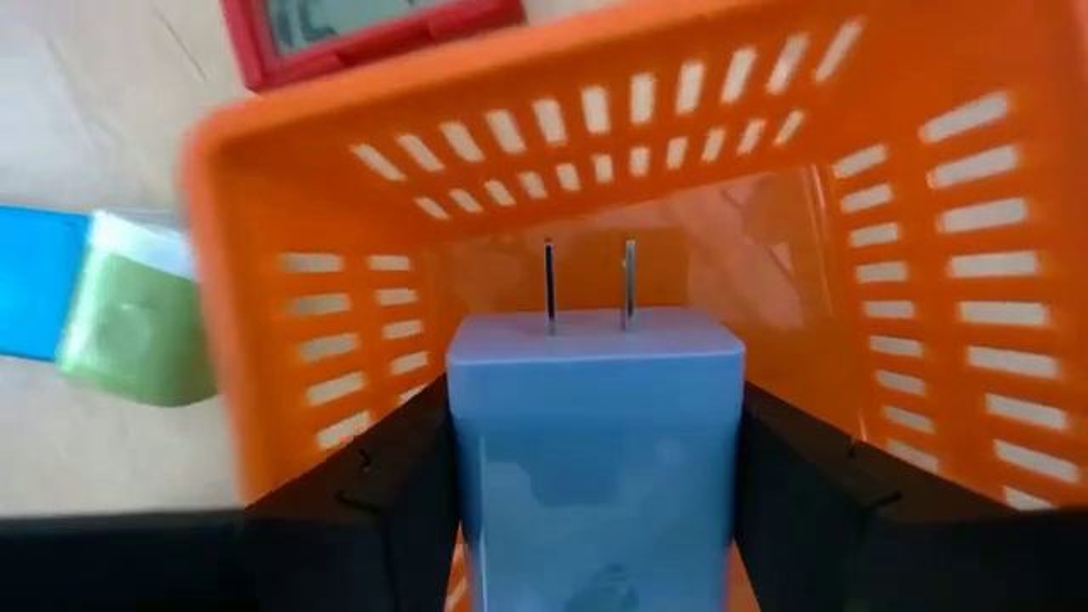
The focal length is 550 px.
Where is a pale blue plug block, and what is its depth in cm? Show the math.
Location: (595, 407)
Endpoints: (459, 459), (733, 459)
Apparent size = 733 - 459 = 274 px
Actual size: about 4.1 cm
Depth = focal length * actual size / apparent size = 550 * 4.1 / 274 = 8.2 cm
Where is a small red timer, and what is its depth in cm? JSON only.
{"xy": [300, 39], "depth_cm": 12.4}
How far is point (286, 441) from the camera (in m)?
0.084
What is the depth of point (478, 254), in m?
0.135
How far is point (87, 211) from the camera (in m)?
0.140
